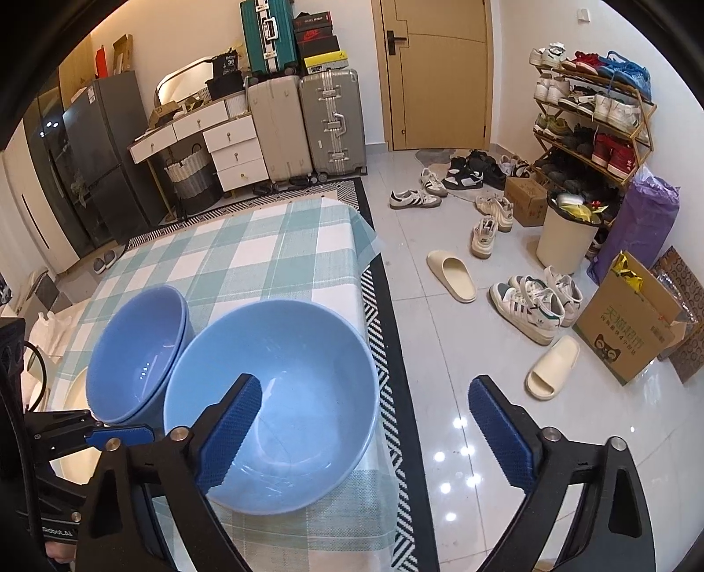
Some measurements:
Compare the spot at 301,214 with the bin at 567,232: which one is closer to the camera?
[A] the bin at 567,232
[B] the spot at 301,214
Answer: B
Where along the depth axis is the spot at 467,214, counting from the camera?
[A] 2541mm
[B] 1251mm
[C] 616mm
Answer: B
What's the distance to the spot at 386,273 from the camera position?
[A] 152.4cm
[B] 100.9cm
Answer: B
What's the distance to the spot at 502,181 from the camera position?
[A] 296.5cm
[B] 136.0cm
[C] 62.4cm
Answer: B
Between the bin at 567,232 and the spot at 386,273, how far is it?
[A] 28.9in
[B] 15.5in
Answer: A
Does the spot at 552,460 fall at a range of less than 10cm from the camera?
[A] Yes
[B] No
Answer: A
